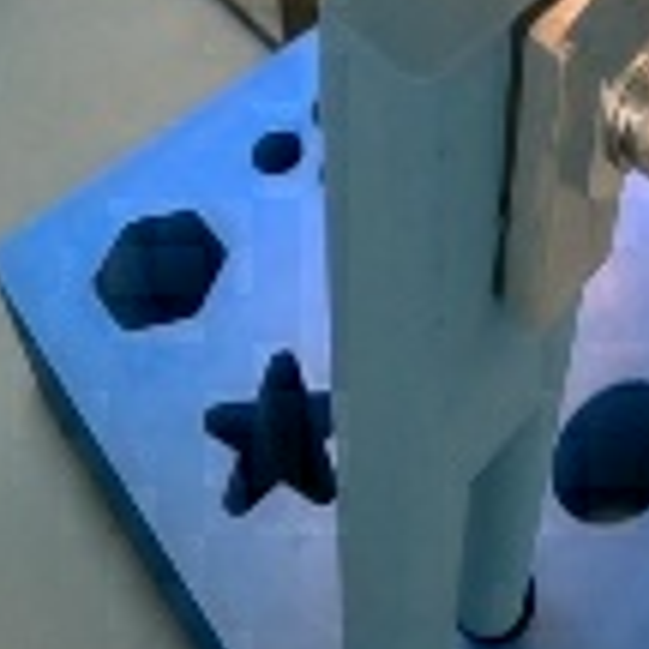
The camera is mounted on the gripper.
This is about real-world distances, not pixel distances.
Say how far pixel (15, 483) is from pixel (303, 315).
119 mm or so.
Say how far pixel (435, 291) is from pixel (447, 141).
19 mm or so.
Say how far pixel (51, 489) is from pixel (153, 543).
81 mm or so.
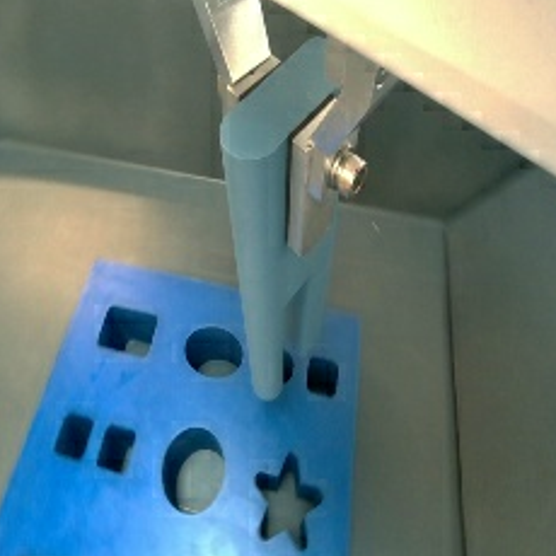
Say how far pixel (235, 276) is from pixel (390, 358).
161 mm or so.
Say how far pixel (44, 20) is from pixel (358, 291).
361 mm or so.
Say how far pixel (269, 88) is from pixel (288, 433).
197 mm or so.
